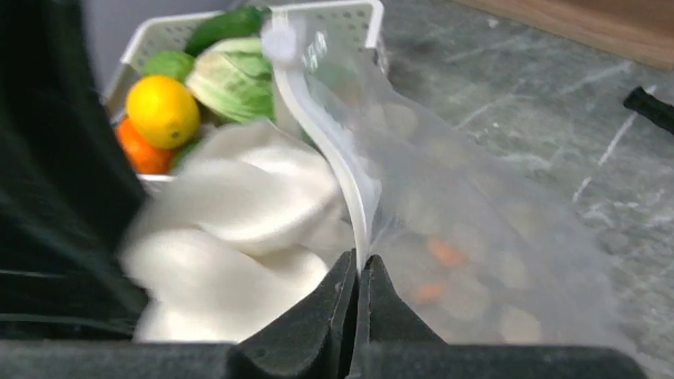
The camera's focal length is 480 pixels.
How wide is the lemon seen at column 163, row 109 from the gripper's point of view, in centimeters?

It measures about 5.9 cm.

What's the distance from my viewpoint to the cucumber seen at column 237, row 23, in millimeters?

It's roughly 489 mm from the lens.

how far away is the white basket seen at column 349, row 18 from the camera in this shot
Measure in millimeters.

About 486 mm.

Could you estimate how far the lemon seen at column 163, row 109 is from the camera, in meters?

I'd estimate 0.442 m.

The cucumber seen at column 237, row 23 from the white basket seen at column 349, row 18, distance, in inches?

About 4.5 in, straight-line.

